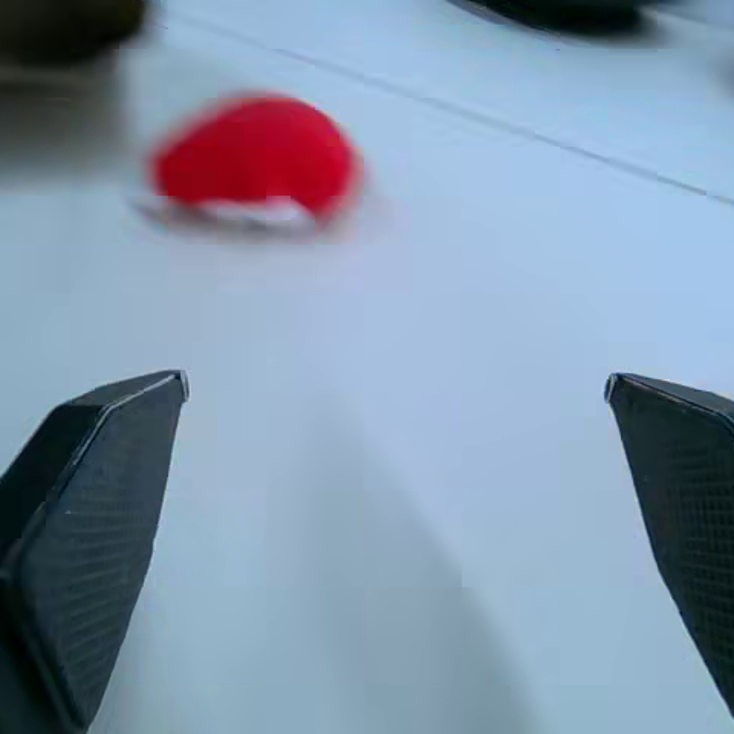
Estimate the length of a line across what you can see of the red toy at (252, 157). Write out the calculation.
Physical span ≈ 7.0 cm
Opposite edges: (162, 146), (355, 170)
Apparent span = √((355 - 162)² + (170 - 146)²) = 194 px
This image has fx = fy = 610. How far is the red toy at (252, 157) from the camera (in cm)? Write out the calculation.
Depth = focal length · physical span / apparent span = 610 · 7.0 / 194 = 22.0 cm
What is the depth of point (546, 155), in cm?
30.2
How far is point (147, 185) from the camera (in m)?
0.234
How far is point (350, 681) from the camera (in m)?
0.119
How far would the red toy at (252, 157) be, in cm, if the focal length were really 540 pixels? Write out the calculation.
Depth = focal length · physical span / apparent span = 540 · 7.0 / 194 = 19.5 cm
